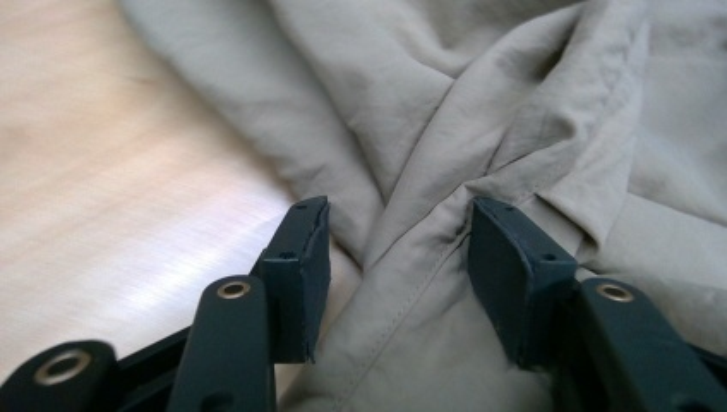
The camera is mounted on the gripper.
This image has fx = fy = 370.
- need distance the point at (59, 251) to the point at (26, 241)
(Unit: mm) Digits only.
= 10
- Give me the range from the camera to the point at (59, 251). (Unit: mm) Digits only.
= 106
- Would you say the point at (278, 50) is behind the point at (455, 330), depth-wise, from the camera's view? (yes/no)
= Yes
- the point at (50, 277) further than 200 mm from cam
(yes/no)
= No
